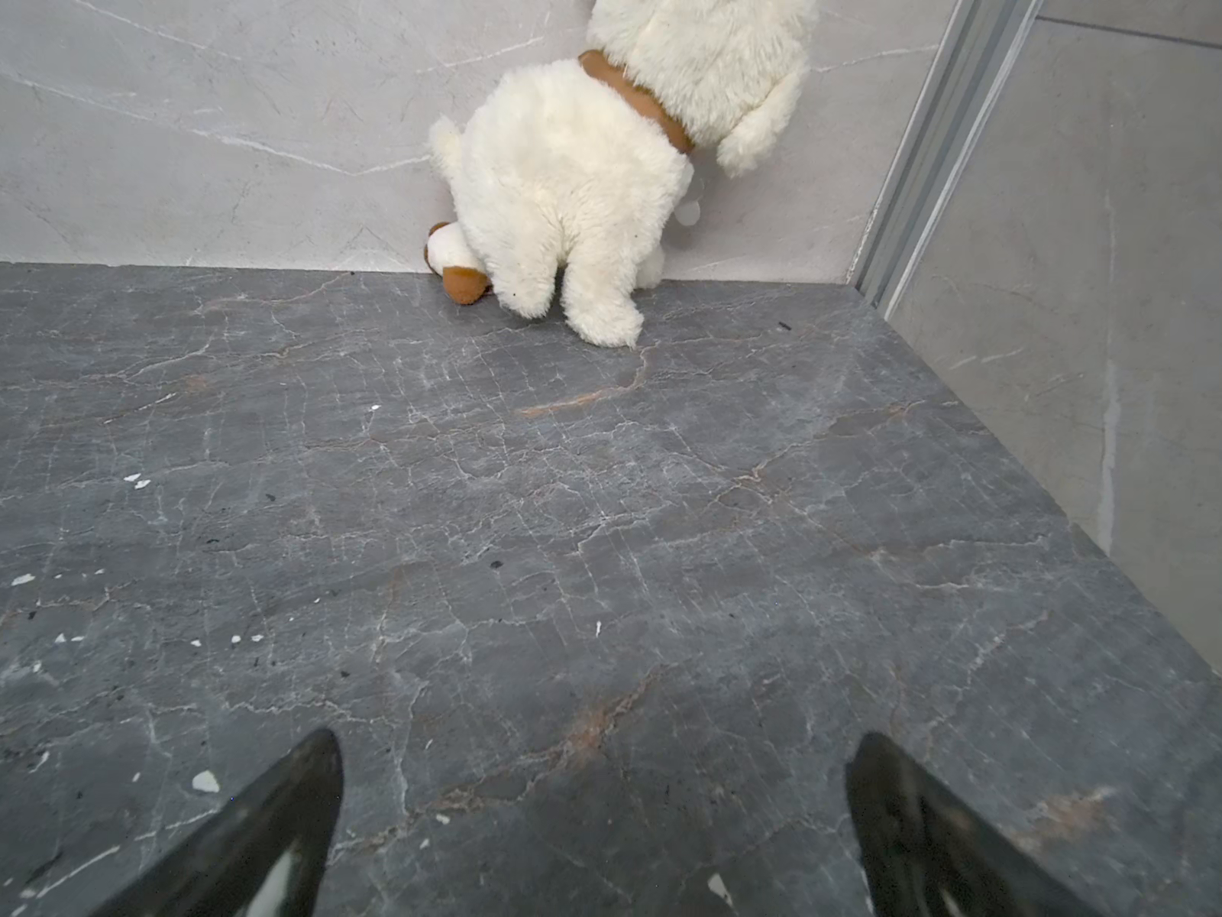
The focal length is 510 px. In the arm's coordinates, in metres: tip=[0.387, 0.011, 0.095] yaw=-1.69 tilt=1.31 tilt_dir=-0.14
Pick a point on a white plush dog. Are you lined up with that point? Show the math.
White plush dog: pixel (568, 170)
Where the gripper would land if lowered straight down: (583, 877)
Gap right in the image: about -0.025 m
Gap up in the image: about 0.281 m
Image right, in the arm's axes = (cos(yaw), sin(yaw)) = (cos(-1.69), sin(-1.69)) = (-0.119, -0.993)
Image up, in the arm's axes = (-sin(yaw), cos(yaw)) = (0.993, -0.119)
Move = gap right * image right + gap up * image up = -0.025 * (-0.119, -0.993) + 0.281 * (0.993, -0.119) = (0.282, -0.009) m
Target = tip + move = (0.387, 0.011) + (0.282, -0.009) = (0.669, 0.002) m
Length of the move = sqrt(0.282^2 + (-0.009)^2) = 0.282 m
Lined up (within 0.02 m)? 0.282 >= 0.02, so no
